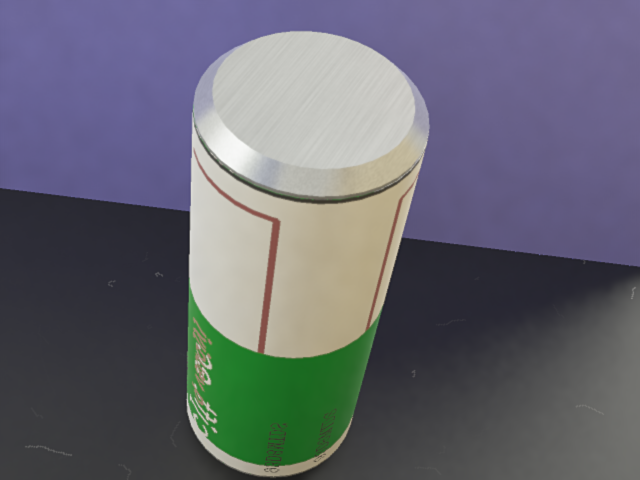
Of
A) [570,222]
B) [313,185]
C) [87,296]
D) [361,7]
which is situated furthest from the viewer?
[570,222]

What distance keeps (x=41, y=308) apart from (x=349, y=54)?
0.527 ft

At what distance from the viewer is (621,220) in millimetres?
359

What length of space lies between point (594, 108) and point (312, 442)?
0.140 m

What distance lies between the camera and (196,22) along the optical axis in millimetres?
304

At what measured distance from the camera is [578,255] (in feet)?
1.231

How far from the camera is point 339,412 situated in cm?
28.5

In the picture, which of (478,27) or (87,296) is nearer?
(478,27)

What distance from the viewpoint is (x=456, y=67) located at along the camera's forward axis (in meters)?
0.311

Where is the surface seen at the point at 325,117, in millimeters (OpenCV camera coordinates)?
(1, -27, 214)

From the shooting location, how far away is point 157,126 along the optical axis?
1.109 ft

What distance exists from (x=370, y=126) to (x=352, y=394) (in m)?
0.099

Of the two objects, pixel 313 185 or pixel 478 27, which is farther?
pixel 478 27

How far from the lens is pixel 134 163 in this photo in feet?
1.157

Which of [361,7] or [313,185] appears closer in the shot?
[313,185]

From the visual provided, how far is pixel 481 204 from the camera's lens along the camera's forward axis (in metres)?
0.357

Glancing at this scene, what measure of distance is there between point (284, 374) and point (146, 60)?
120 millimetres

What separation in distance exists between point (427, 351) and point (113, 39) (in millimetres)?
147

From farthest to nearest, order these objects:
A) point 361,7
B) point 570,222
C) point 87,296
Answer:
point 570,222 → point 87,296 → point 361,7

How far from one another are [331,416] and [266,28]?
0.119m

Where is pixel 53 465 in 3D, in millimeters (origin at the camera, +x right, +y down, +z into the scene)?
(-80, 68, 298)

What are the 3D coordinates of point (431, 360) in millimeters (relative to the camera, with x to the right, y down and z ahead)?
(38, 41, 339)

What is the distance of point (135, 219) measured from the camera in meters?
0.364
